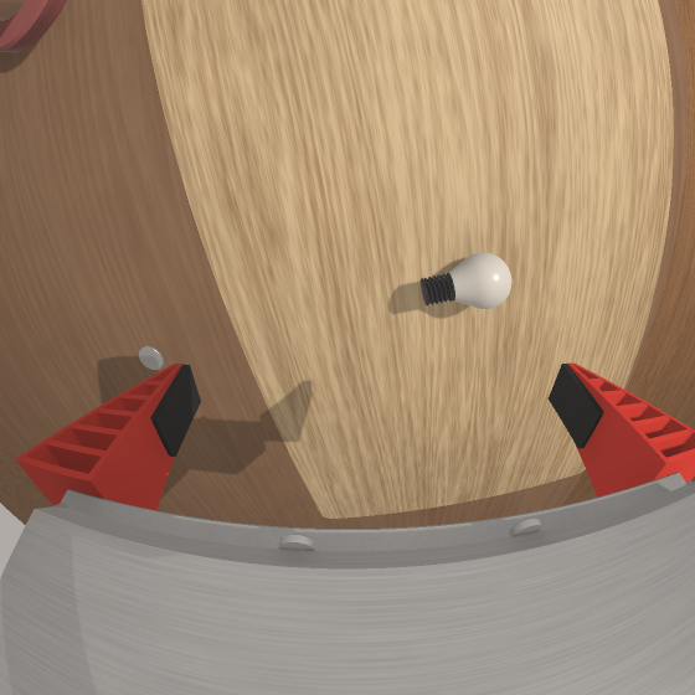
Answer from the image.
Checking: how far is the bulb seen at (x=470, y=283) from the coin seen at (x=150, y=358)? I need it in mm. Digits only.

235

Range to the bulb seen at (x=470, y=283)? I need it in mm. Digits only.

177

whether the point at (x=680, y=264) is farther from the viewer than the point at (x=286, y=92)
True or false?

True

what's the gap in depth from the point at (x=300, y=155) to the point at (x=343, y=232)
I need it in mm. Digits only.

26

